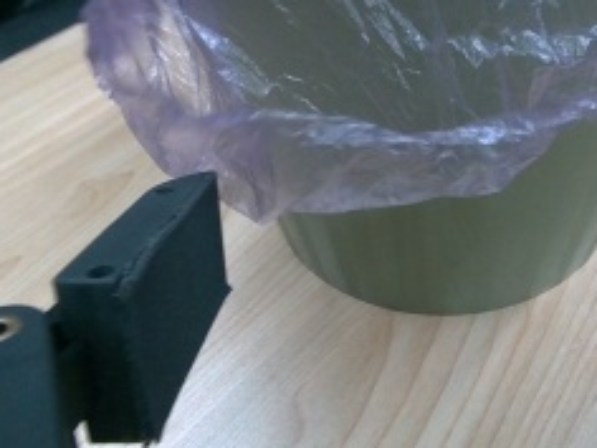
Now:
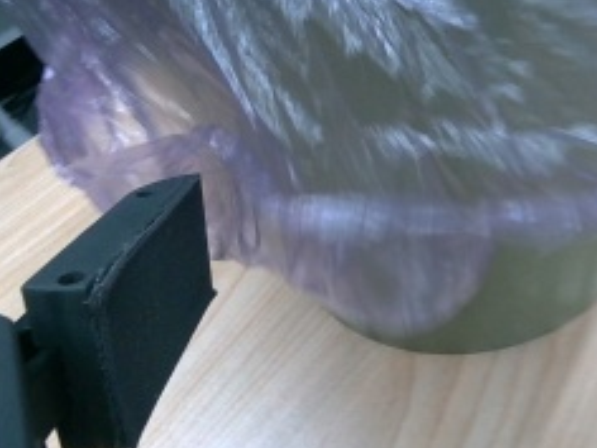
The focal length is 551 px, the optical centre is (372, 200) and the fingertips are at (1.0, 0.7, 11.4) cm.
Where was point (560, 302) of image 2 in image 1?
[541, 270]
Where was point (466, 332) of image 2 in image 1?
[450, 292]
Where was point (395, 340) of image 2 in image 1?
[375, 297]
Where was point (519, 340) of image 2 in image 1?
[498, 305]
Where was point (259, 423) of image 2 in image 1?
[232, 370]
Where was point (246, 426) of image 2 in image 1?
[218, 372]
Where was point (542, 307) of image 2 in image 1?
[524, 272]
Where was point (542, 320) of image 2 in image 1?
[522, 286]
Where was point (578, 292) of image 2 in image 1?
[558, 263]
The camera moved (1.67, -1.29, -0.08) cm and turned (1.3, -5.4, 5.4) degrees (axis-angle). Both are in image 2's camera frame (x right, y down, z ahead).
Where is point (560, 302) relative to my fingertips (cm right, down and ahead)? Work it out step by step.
Same point in image 1: (541, 270)
Lens distortion: small
With the camera's turn undone = (541, 270) rotated by (-1.3, 5.4, -5.4) degrees = (607, 266)
Parallax in x = 607 − 560 = 47 px
Pixels from centre = 607 − 372 = 235 px
Depth = (focal length × move right − pixels from centre × move ahead) / parallax = (551 × 1.67 − 235 × (-0.08)) / 47 = (920.17 − (-18.8)) / 47 = 938.97 / 47 = 20.0 cm
Right of the camera = (x − centre x) × depth / focal length = (560 − 372) × 20.0 / 551 = 6.8 cm
Down from the camera = (y − centre y) × depth / focal length = (302 − 200) × 20.0 / 551 = 3.7 cm
From the fingertips = (right, down, depth) − fingertips = (6.8, 3.7, 20.0) − (1.0, 0.7, 11.4) = (5.8, 3.0, 8.6) cm
Between the fingers? no
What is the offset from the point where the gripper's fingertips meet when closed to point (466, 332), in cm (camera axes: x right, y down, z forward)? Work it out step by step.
Same point in image 1: (450, 292)
Lens distortion: small
With the camera's turn undone = (450, 292) rotated by (-1.3, 5.4, -5.4) degrees = (513, 296)
Parallax in x = 513 − 466 = 47 px
Pixels from centre = 513 − 372 = 141 px
Depth = (focal length × move right − pixels from centre × move ahead) / parallax = (551 × 1.67 − 141 × (-0.08)) / 47 = (920.17 − (-11.28)) / 47 = 931.45 / 47 = 19.8 cm
Right of the camera = (x − centre x) × depth / focal length = (466 − 372) × 19.8 / 551 = 3.4 cm
Down from the camera = (y − centre y) × depth / focal length = (332 − 200) × 19.8 / 551 = 4.7 cm
From the fingertips = (right, down, depth) − fingertips = (3.4, 4.7, 19.8) − (1.0, 0.7, 11.4) = (2.4, 4.0, 8.4) cm
Between the fingers? no
